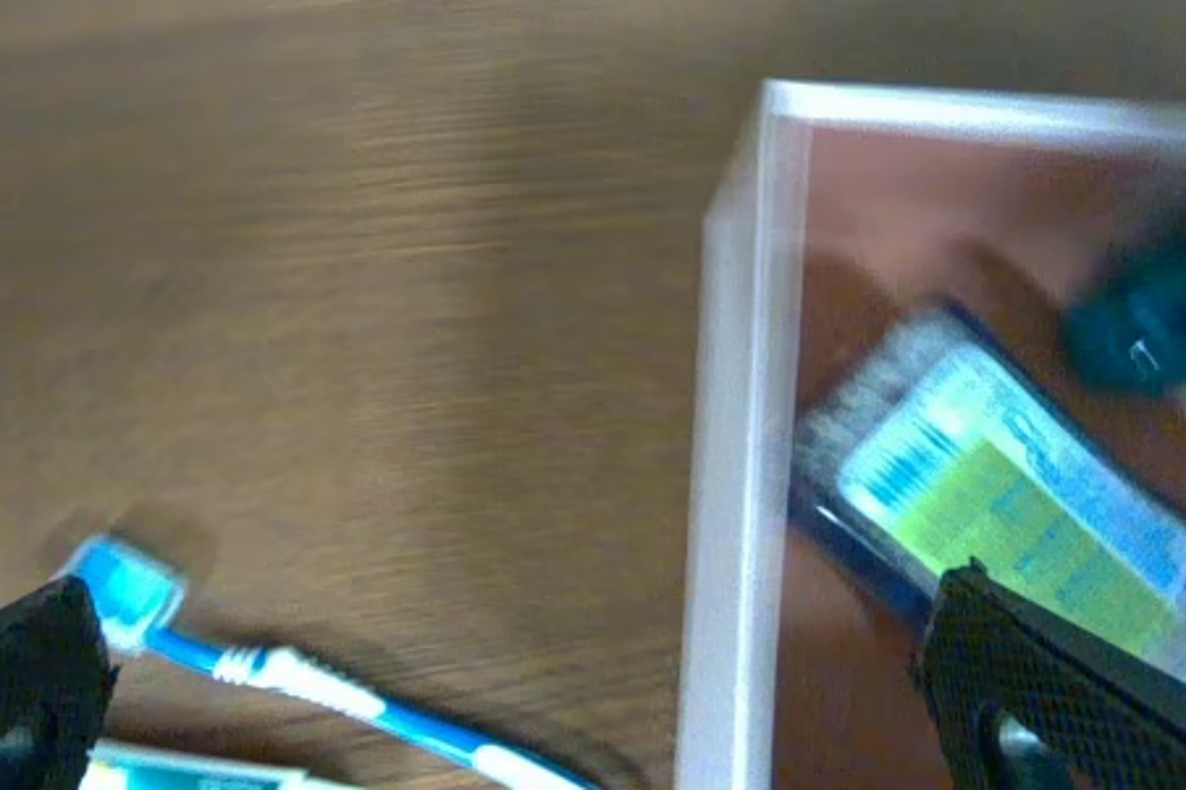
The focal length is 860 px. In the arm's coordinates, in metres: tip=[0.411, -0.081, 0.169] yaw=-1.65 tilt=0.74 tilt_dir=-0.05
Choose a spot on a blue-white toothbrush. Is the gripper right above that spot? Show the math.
Blue-white toothbrush: pixel (137, 591)
Spot straight below the gripper: (529, 588)
Gap right in the image ≈ -0.122 m
Gap up in the image ≈ -0.003 m
Image right, in the arm's axes = (cos(yaw), sin(yaw)) = (cos(-1.65), sin(-1.65)) = (-0.079, -0.997)
Image up, in the arm's axes = (-sin(yaw), cos(yaw)) = (0.997, -0.079)
Move = gap right × image right + gap up × image up = -0.122 × (-0.079, -0.997) + (-0.003) × (0.997, -0.079) = (0.007, 0.122) m
Goal = tip + move = (0.411, -0.081) + (0.007, 0.122) = (0.418, 0.041) m
Distance to move = √(0.007² + 0.122²) = 0.122 m
Lined up (within 0.02 m)? 0.122 ≥ 0.02, so no
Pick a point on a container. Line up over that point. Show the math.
Container: pixel (906, 195)
Spot straight below the gripper: (529, 588)
Gap right in the image ≈ 0.112 m
Gap up in the image ≈ 0.113 m
Image right, in the arm's axes = (cos(yaw), sin(yaw)) = (cos(-1.65), sin(-1.65)) = (-0.079, -0.997)
Image up, in the arm's axes = (-sin(yaw), cos(yaw)) = (0.997, -0.079)
Move = gap right × image right + gap up × image up = 0.112 × (-0.079, -0.997) + 0.113 × (0.997, -0.079) = (0.104, -0.121) m
Goal = tip + move = (0.411, -0.081) + (0.104, -0.121) = (0.515, -0.202) m
Distance to move = √(0.104² + (-0.121)²) = 0.160 m
Already lined up (within 0.02 m)? 0.160 ≥ 0.02, so no
